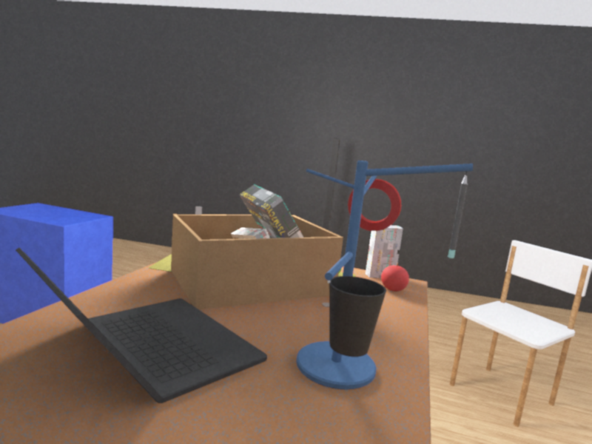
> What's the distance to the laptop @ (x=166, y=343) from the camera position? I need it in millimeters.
The camera is 781mm from the laptop @ (x=166, y=343).
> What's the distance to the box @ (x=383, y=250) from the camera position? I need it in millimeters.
The camera is 1342mm from the box @ (x=383, y=250).
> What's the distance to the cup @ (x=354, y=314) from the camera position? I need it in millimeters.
The camera is 577mm from the cup @ (x=354, y=314).
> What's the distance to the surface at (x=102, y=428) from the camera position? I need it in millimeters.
The camera is 567mm from the surface at (x=102, y=428).
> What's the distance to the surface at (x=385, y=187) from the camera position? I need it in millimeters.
The camera is 878mm from the surface at (x=385, y=187).
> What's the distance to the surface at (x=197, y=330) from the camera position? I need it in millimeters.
The camera is 848mm from the surface at (x=197, y=330).
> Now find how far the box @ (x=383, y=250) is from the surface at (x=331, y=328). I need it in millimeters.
Somewhere around 771mm.
